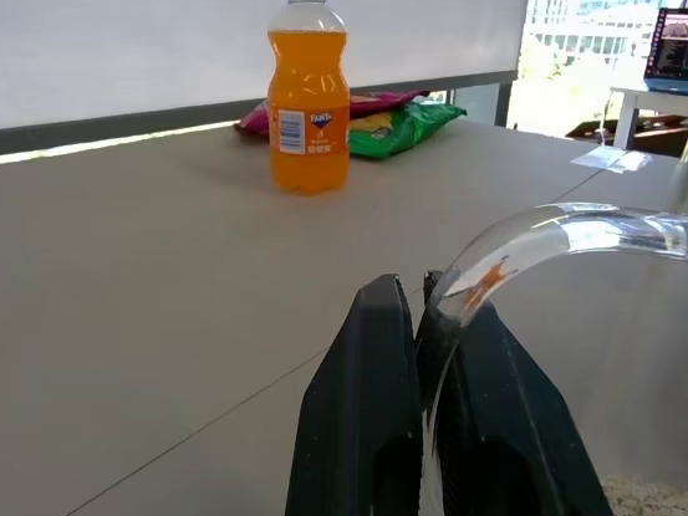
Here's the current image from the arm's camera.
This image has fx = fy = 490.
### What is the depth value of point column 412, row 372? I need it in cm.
6.5 cm

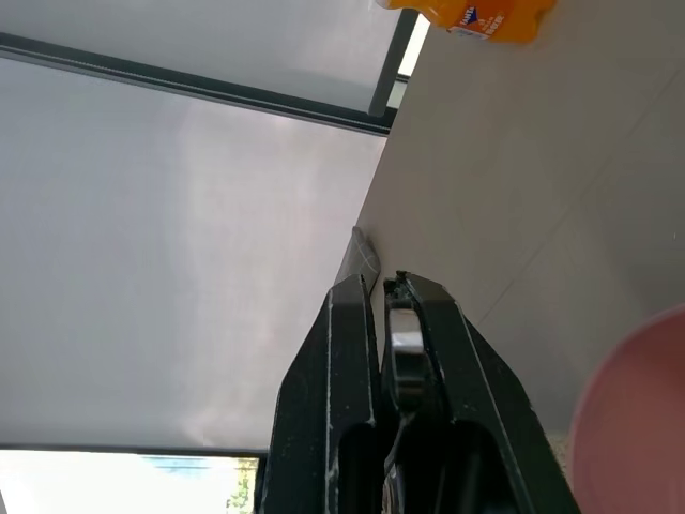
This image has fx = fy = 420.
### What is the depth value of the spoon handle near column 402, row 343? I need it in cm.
6.6 cm

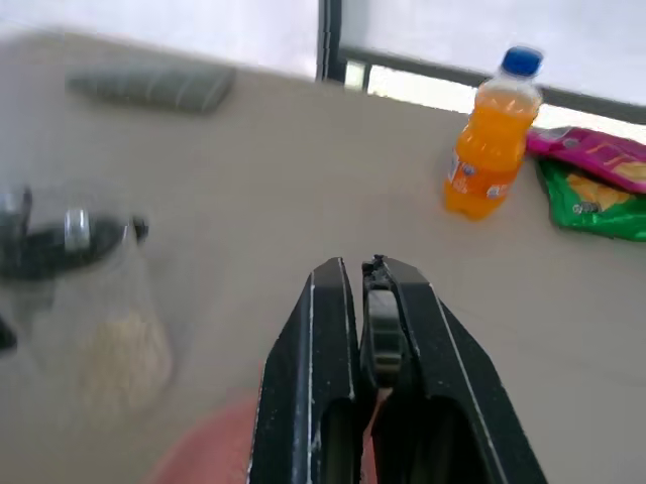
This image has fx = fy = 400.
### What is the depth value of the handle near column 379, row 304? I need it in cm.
6.8 cm

